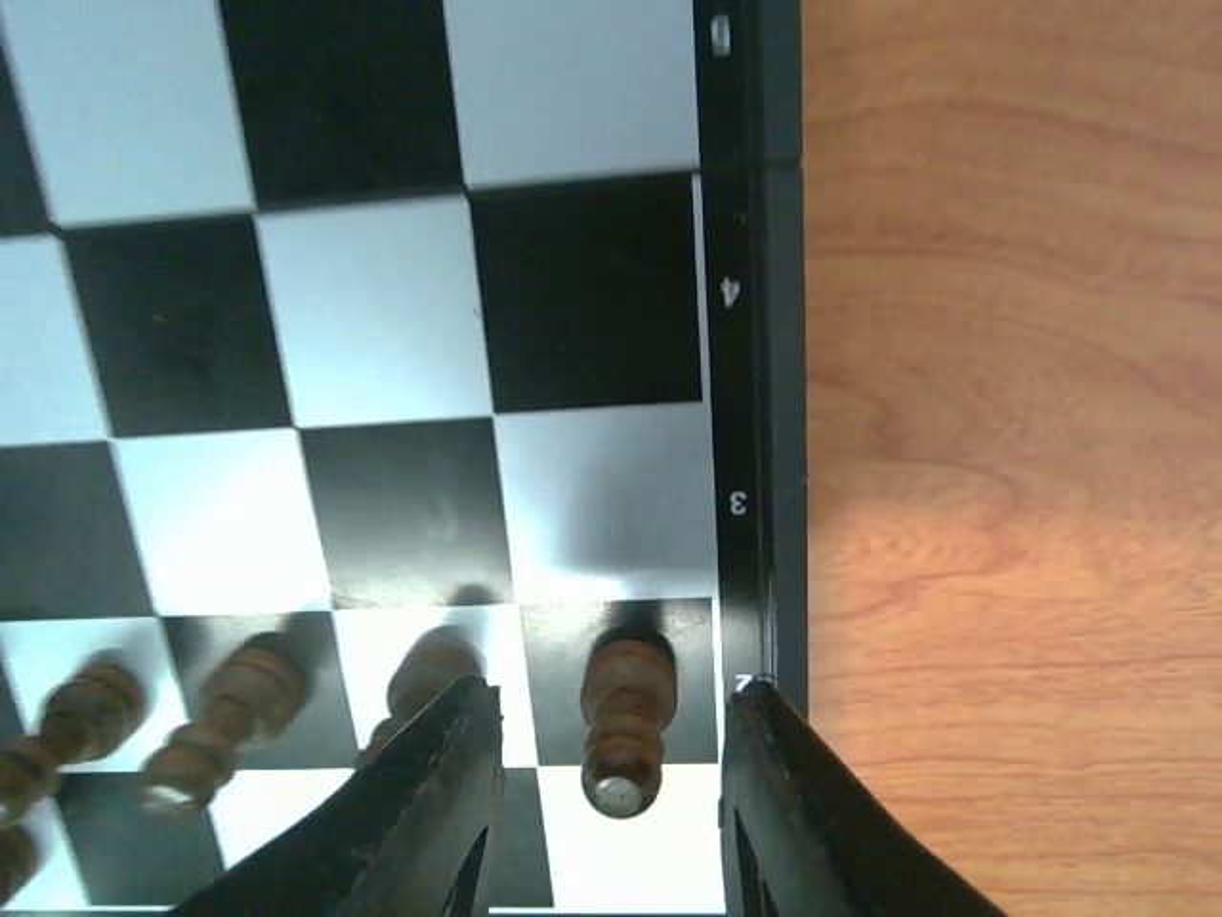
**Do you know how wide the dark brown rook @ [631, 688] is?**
0.5 in

